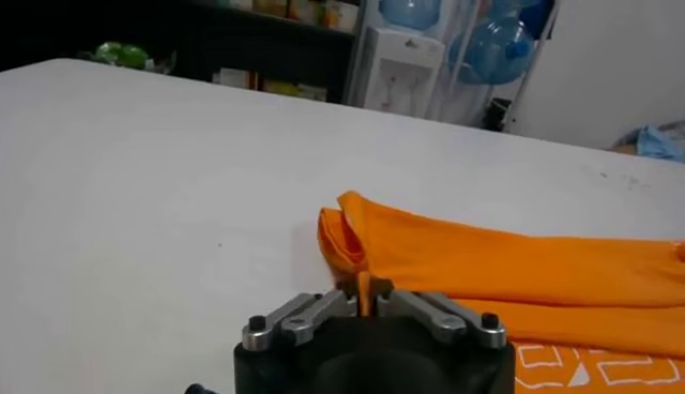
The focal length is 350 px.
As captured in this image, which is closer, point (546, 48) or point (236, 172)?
point (236, 172)

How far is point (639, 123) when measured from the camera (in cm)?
213.6

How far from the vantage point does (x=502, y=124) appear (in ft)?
5.989

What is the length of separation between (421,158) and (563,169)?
25.2 cm

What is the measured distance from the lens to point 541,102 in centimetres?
201.9

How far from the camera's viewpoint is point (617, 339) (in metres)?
0.215

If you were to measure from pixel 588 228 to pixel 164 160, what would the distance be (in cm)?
44.1

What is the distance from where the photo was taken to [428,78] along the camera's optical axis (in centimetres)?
153.7

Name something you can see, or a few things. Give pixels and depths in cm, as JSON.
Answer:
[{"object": "orange T-shirt", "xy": [450, 257], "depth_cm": 26.4}]

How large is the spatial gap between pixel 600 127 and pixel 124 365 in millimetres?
2635

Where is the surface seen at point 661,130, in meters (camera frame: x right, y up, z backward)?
(1.911, 0.424, -2.104)

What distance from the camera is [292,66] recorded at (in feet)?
5.884

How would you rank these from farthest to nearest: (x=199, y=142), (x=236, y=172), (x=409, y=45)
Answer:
(x=409, y=45), (x=199, y=142), (x=236, y=172)

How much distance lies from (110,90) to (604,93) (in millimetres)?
2439

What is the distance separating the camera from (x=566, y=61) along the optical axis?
1.911m

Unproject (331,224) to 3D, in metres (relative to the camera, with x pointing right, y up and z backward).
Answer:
(-0.011, -0.018, -0.263)

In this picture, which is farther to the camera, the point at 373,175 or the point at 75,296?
the point at 373,175

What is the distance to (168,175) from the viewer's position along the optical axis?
0.309 meters
